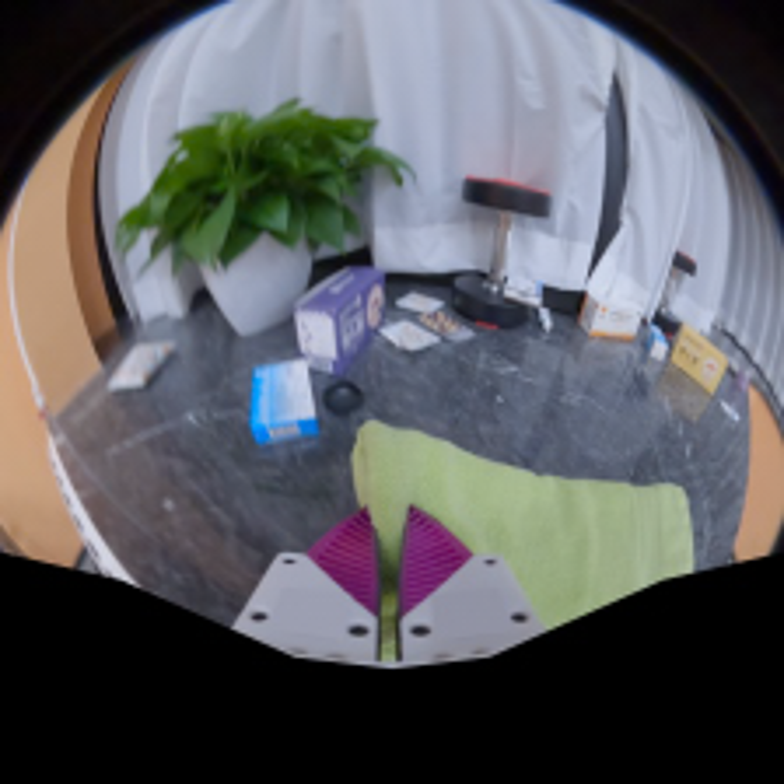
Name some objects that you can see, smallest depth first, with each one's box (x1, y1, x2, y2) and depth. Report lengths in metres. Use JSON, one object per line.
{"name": "potted green plant", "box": [116, 98, 413, 336], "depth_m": 0.307}
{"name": "blue box", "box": [248, 360, 318, 444], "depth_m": 0.324}
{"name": "black round lid", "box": [322, 382, 364, 413], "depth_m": 0.364}
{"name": "purple box", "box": [294, 266, 385, 374], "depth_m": 0.371}
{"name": "white packet", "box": [108, 343, 175, 392], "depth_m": 0.388}
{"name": "white packet", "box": [378, 322, 441, 350], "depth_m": 0.489}
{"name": "orange and white box", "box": [581, 294, 640, 340], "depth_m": 0.524}
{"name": "white packet", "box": [396, 294, 444, 315], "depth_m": 0.590}

